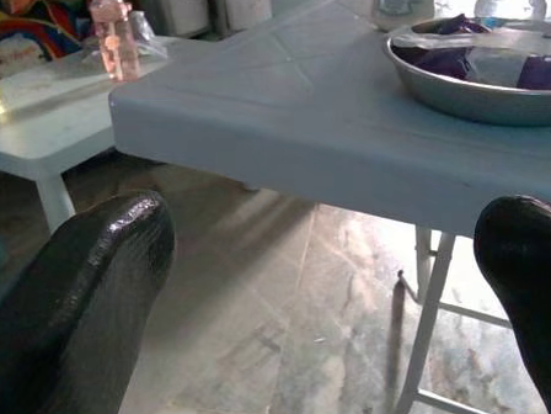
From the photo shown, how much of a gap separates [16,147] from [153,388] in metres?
0.540

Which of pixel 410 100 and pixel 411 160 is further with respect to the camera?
pixel 410 100

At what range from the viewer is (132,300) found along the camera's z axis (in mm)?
82

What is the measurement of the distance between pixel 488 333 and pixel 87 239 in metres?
1.139

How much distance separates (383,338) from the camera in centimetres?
108.2

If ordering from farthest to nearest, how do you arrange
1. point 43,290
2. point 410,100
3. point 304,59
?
point 304,59 > point 410,100 > point 43,290

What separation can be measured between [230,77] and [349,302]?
86.9 cm

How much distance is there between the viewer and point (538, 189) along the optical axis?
248 millimetres

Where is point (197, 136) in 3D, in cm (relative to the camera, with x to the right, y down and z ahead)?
(-5.3, -4.8, 34.2)

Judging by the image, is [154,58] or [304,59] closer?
[304,59]

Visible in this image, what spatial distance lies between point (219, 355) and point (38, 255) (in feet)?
3.470

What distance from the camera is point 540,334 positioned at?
0.080 m

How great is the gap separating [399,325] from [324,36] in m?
0.793

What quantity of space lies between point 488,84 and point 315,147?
0.391 ft

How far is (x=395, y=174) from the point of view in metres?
0.281

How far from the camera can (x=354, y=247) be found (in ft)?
4.375

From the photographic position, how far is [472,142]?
0.942ft

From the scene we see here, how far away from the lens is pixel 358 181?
0.294m

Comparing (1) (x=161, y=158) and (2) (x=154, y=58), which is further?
(2) (x=154, y=58)

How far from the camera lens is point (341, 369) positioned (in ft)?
3.367

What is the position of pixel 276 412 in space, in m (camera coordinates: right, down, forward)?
(0.002, 0.391, 0.962)

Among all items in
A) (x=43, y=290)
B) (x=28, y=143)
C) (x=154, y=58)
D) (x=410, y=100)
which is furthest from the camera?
(x=154, y=58)

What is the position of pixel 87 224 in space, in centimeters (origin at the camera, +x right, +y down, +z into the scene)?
(-2.8, 0.3, 7.7)
